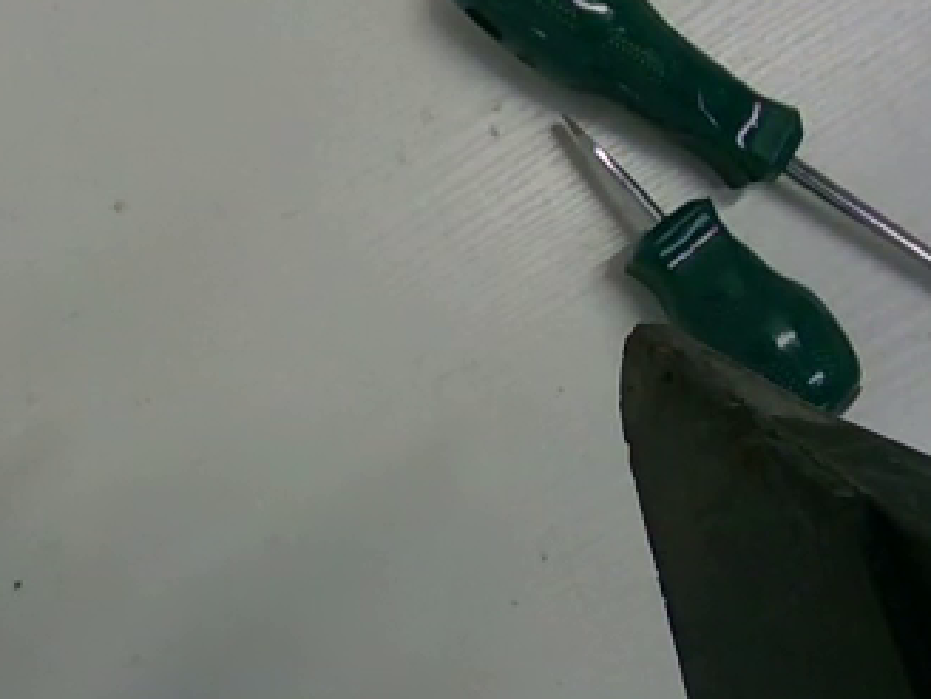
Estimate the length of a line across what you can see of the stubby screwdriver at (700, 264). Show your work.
Actual size ≈ 2.3 cm
Endpoints: (662, 309), (728, 234)
Size in the image = √((728 − 662)² + (309 − 234)²) = 100 px
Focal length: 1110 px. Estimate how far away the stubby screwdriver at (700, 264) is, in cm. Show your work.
Distance from the camera = focal length × actual size / size in the image = 1110 × 2.3 / 100 = 25.5 cm
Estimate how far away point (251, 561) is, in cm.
28.1
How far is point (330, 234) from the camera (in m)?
0.289
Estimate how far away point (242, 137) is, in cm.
29.4
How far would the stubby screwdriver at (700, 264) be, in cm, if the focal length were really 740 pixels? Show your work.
Distance from the camera = focal length × actual size / size in the image = 740 × 2.3 / 100 = 17.0 cm
